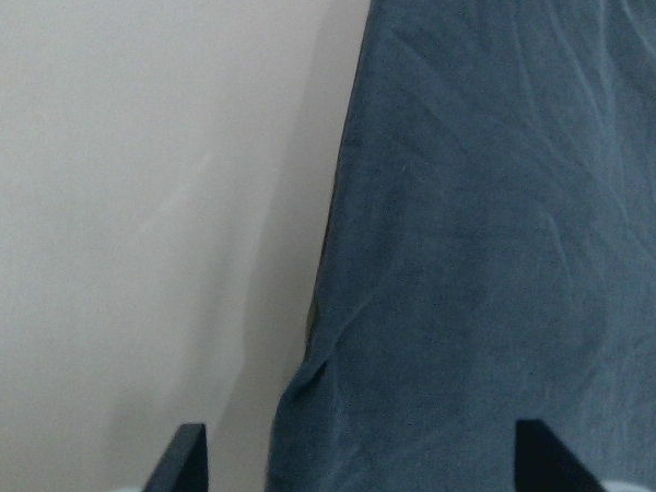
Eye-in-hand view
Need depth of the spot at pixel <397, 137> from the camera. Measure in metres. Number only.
0.274
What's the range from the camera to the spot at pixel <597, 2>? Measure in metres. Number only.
0.362
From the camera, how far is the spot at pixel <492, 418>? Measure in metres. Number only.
0.274
